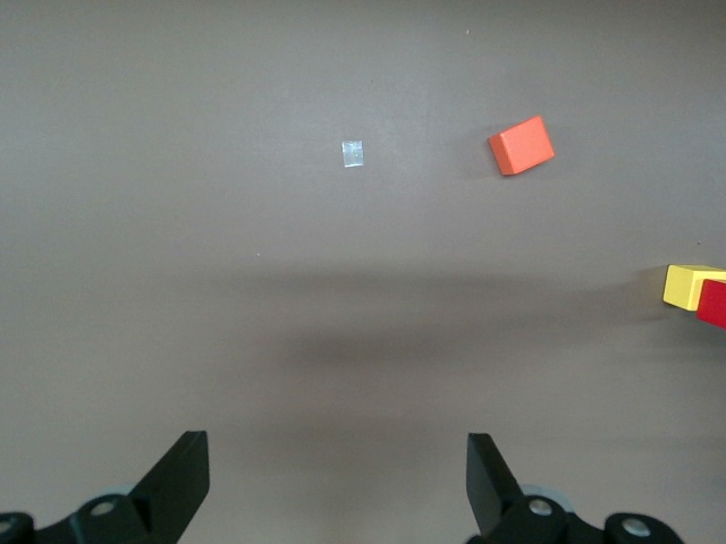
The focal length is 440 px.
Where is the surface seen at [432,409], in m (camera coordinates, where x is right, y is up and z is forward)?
(0.091, -0.182, 0.602)

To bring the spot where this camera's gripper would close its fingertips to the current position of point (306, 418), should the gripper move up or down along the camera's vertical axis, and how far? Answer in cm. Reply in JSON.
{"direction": "down", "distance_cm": 13.3}

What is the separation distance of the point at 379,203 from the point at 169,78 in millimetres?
291

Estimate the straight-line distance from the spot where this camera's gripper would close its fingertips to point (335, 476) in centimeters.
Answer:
51.0

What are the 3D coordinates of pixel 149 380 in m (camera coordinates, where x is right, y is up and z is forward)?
(-0.295, -0.140, 0.593)

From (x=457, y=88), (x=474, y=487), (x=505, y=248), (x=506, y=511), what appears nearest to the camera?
(x=506, y=511)

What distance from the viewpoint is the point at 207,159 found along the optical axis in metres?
0.538

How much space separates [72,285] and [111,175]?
155 mm

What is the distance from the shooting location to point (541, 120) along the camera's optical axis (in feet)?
1.591

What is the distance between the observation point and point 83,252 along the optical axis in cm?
56.0

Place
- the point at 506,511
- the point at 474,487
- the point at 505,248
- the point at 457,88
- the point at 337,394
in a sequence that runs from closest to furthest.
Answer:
the point at 506,511, the point at 474,487, the point at 457,88, the point at 505,248, the point at 337,394

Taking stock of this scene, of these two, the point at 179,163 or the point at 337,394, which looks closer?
the point at 179,163

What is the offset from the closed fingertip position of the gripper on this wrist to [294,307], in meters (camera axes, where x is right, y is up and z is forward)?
(-0.084, 0.022, 0.410)

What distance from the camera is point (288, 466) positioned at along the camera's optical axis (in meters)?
0.619

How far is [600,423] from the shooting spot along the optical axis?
1.991 ft

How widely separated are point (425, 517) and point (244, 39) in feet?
2.233

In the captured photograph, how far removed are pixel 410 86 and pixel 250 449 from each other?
52.4 cm

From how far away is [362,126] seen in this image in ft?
1.743

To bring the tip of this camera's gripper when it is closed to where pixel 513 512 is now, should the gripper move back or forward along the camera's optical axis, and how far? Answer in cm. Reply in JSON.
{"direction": "back", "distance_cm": 5.9}

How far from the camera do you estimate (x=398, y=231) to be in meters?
0.556

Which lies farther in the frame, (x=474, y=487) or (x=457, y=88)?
(x=457, y=88)

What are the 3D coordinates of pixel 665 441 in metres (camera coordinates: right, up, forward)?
(0.420, -0.232, 0.612)

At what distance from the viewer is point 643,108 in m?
0.527

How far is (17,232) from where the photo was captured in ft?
1.821

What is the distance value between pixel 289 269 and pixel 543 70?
0.392 m

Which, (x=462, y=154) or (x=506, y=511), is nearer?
(x=506, y=511)

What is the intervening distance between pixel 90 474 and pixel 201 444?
624mm
